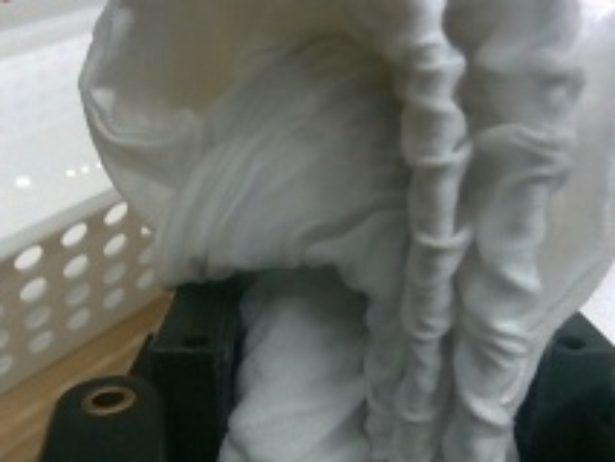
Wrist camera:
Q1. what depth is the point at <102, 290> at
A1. roughly 217 millimetres

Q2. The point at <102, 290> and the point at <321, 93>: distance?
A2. roughly 160 millimetres

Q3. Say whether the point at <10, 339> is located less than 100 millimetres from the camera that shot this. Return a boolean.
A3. false

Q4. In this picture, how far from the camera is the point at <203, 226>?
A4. roughly 88 millimetres

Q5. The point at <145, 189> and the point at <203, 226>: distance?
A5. roughly 15 millimetres

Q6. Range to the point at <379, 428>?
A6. roughly 80 millimetres

